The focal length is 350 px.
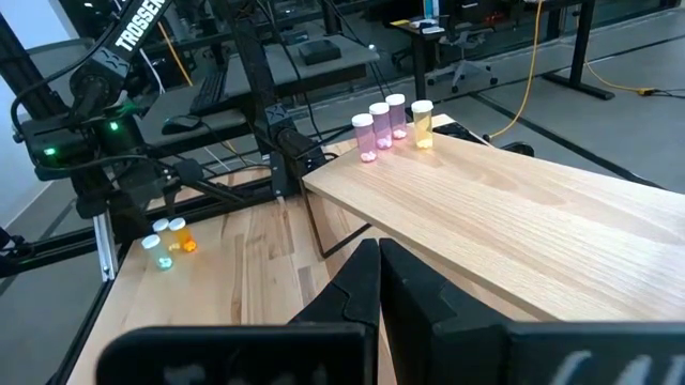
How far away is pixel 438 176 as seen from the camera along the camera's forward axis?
1.351ft

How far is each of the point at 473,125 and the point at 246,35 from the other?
7.837 feet

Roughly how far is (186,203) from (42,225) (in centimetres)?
269.5

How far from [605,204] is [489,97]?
9.828ft

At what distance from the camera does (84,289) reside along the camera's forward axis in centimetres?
59.7

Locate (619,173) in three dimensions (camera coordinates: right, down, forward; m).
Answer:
(1.482, -0.102, 1.892)

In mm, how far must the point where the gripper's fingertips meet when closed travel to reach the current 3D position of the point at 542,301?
204

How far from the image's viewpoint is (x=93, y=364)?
0.454m

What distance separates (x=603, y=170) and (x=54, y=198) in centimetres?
403.2

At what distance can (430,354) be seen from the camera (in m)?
0.059

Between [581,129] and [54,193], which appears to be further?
[54,193]

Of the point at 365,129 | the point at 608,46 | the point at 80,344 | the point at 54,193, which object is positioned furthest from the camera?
the point at 608,46

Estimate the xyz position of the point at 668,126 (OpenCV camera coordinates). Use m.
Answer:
(2.011, -0.415, 2.172)

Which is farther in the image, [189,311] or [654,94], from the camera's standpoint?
[654,94]

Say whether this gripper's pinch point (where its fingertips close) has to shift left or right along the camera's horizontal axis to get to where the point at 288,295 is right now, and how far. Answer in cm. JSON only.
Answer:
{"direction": "left", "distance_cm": 9.8}

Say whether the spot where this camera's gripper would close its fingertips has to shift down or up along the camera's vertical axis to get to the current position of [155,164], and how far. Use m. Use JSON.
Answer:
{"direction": "up", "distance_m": 0.062}

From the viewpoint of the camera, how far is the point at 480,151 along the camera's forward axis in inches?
17.38

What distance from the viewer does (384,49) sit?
12.020 feet

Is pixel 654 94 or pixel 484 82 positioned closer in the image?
pixel 654 94

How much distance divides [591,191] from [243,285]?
0.465 meters

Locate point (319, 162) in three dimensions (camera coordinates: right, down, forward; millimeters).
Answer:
(-62, -63, 719)

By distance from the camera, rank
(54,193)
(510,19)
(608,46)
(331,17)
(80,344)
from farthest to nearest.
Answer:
1. (608,46)
2. (54,193)
3. (510,19)
4. (331,17)
5. (80,344)

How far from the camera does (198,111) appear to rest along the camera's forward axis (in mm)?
1034

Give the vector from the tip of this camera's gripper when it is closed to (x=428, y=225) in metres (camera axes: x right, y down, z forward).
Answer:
(0.068, 0.014, 0.236)

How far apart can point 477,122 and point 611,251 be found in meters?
2.605

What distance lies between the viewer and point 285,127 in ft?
2.161

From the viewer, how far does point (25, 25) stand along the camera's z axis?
8.100 ft
